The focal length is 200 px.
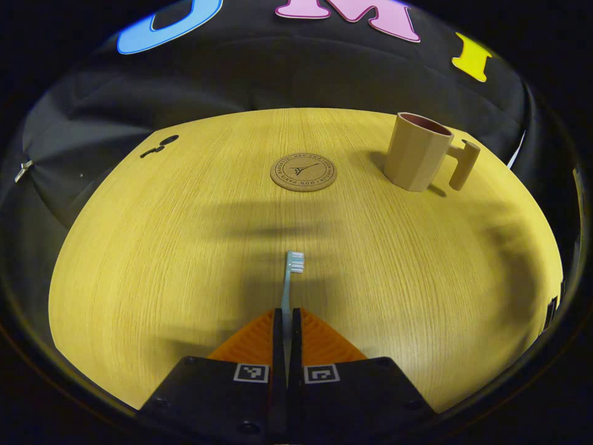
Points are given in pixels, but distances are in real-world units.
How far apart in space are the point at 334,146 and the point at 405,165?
146mm

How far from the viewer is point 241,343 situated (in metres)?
0.087

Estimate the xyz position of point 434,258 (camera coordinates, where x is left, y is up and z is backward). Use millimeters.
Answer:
(-147, -42, -170)

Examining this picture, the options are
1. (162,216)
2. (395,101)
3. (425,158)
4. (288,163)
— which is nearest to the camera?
(425,158)

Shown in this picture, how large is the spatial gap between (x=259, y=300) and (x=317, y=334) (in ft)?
0.217

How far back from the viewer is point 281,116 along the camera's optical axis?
0.429 meters

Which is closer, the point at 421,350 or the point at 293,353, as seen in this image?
the point at 293,353

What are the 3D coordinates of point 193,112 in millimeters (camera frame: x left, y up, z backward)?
(292, 361, -428)

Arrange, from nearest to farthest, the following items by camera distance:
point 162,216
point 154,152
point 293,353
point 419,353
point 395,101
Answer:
point 293,353, point 419,353, point 162,216, point 154,152, point 395,101

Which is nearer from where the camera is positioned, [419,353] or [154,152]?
[419,353]

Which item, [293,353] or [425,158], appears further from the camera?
[425,158]

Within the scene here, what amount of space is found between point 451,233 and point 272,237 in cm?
21.6

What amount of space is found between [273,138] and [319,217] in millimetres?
226

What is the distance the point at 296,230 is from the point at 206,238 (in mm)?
95

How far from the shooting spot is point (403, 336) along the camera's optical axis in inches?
4.81

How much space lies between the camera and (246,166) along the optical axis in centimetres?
27.7

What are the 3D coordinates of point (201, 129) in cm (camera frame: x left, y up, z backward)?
(23.3, 26.5, -40.1)

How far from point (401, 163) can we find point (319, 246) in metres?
0.157

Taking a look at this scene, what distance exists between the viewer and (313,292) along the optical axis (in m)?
0.155

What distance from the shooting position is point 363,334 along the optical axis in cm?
12.8

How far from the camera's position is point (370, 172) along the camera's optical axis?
0.265 meters

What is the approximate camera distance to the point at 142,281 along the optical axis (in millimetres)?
153

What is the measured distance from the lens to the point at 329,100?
0.440 metres
